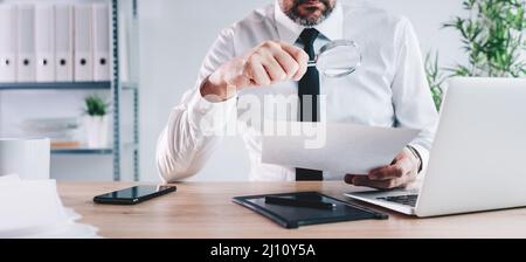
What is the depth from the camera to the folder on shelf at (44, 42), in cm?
201.0
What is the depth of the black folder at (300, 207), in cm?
72.3
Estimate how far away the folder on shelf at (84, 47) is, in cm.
201.0
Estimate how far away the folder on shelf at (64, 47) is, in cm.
200.4
